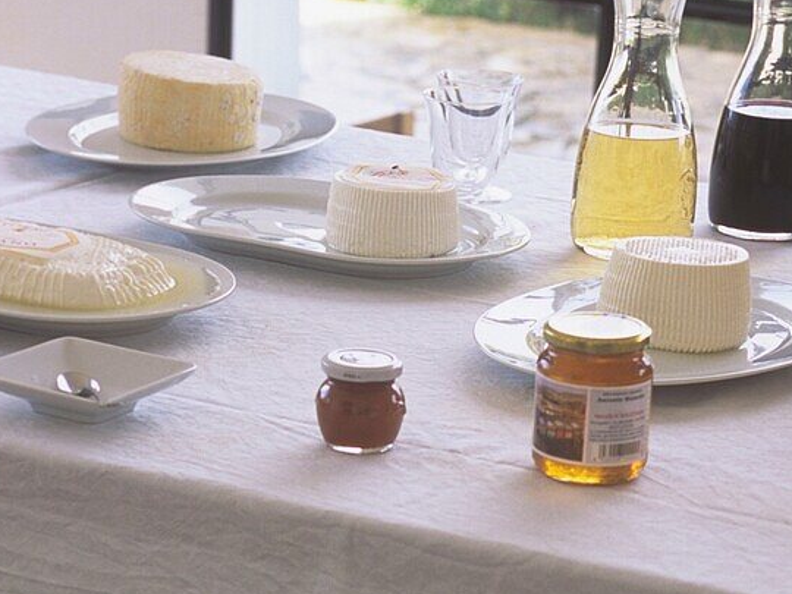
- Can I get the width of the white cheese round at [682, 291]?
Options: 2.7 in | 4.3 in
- 4.3 in
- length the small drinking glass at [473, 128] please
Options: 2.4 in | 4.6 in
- 4.6 in
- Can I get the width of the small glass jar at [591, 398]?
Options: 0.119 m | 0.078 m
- 0.078 m
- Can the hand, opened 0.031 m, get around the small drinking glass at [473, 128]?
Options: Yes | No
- No
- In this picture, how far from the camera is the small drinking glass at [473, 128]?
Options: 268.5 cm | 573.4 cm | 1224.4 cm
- 268.5 cm
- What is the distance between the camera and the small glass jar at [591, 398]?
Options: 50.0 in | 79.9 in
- 79.9 in
